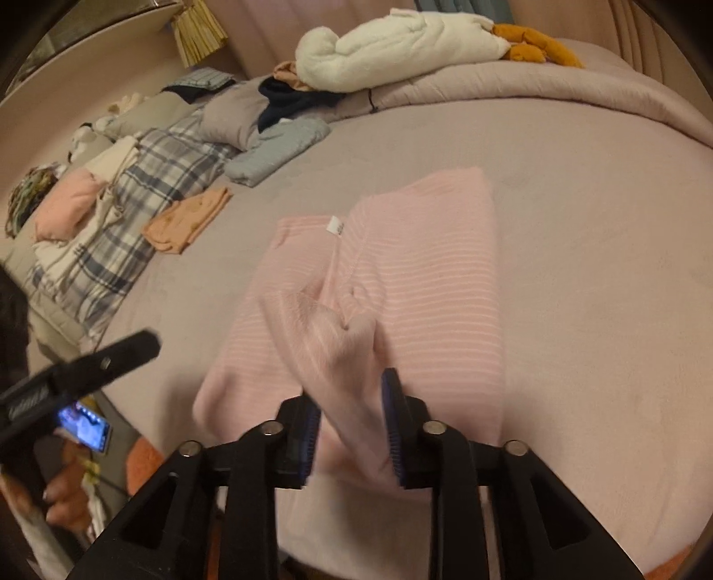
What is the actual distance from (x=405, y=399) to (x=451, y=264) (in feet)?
0.359

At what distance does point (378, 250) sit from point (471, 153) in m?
0.235

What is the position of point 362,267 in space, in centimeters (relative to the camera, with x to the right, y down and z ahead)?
(0.5, -2.9, 20.3)

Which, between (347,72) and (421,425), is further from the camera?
(347,72)

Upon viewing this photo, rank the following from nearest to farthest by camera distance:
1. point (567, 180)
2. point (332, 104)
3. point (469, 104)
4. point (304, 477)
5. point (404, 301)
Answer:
1. point (304, 477)
2. point (404, 301)
3. point (567, 180)
4. point (469, 104)
5. point (332, 104)

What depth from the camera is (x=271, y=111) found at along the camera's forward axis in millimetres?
599

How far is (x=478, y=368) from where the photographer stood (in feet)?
0.446

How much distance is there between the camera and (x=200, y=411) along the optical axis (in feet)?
0.601

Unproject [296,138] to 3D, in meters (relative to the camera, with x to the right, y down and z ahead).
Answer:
(-0.136, -0.380, 0.529)

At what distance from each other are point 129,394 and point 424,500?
0.407m

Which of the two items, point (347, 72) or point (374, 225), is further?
point (347, 72)

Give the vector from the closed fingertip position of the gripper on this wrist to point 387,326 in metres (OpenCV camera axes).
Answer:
(0.018, -0.024, 0.039)

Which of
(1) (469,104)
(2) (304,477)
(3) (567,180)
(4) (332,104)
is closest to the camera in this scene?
(2) (304,477)

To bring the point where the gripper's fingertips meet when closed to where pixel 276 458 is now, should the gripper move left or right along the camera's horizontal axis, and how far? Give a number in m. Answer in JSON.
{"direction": "left", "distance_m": 0.024}

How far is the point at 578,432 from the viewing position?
110 millimetres

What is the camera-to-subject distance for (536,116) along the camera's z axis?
1.049ft

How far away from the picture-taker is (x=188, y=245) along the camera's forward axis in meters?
0.483

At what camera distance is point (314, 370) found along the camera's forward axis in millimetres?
108

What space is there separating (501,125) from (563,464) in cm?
46.3

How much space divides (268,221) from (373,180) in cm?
16.5

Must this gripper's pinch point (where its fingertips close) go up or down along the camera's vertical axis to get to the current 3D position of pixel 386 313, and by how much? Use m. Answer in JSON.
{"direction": "up", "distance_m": 0.032}

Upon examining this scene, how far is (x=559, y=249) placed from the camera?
181mm

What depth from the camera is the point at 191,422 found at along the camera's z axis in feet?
0.722

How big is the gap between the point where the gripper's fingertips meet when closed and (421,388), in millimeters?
38

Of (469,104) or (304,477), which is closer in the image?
(304,477)

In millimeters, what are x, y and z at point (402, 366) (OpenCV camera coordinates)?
(26, 34, 153)

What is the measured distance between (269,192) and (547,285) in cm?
46.0
